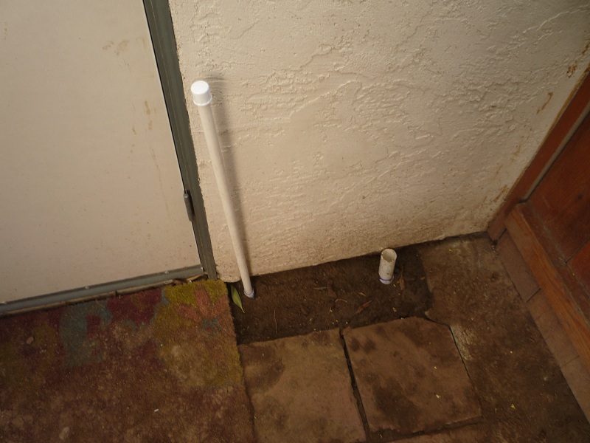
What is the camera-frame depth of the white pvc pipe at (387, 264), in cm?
145.9
